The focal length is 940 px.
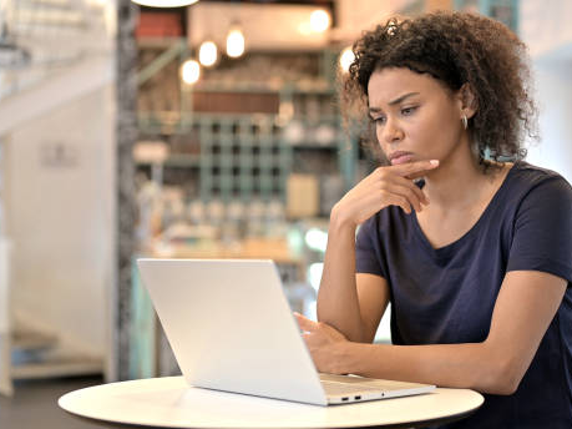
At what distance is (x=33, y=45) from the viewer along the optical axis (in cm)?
716

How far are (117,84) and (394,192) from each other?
4783 millimetres

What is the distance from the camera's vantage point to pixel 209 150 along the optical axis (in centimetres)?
1039

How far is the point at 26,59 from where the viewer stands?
6.77 meters

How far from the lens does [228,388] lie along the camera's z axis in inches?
59.6

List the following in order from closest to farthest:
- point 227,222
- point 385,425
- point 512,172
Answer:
point 385,425
point 512,172
point 227,222

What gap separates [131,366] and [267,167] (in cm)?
472

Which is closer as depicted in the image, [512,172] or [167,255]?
[512,172]

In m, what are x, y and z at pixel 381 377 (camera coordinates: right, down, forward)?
(0.16, 0.27, 1.54)

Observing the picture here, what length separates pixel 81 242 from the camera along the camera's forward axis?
28.6 ft

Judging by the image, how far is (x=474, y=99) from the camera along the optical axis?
1.80 m

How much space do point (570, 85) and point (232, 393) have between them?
4472mm

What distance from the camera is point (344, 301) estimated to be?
1.81 meters

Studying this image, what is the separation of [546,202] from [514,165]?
6.7 inches

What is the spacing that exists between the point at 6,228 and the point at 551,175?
6.44 metres

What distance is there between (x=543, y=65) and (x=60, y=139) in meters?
4.85

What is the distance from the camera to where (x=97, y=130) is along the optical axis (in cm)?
859

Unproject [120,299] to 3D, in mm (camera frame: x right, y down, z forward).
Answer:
(-1085, 559, 6149)

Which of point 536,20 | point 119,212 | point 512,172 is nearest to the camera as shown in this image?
point 512,172

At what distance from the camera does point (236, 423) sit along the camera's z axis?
123cm

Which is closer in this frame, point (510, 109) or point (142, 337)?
point (510, 109)

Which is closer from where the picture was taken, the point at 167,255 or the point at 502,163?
the point at 502,163

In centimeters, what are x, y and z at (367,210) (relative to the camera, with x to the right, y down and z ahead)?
(15, -1, 172)
